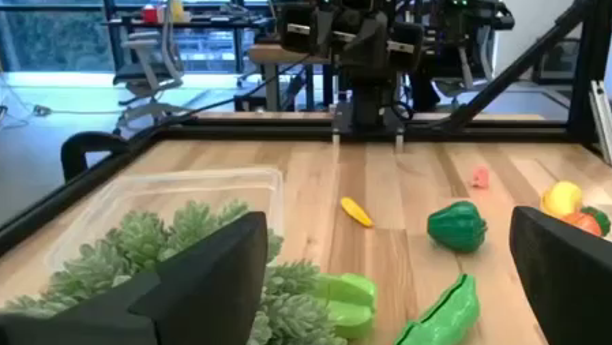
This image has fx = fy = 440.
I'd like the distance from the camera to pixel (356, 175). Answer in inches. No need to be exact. I'd say 25 inches.
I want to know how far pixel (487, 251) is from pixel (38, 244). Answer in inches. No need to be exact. 18 inches or so.
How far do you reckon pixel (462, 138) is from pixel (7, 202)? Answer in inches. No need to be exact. I get 105 inches.
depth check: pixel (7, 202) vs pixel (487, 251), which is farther Pixel (7, 202) is further away.
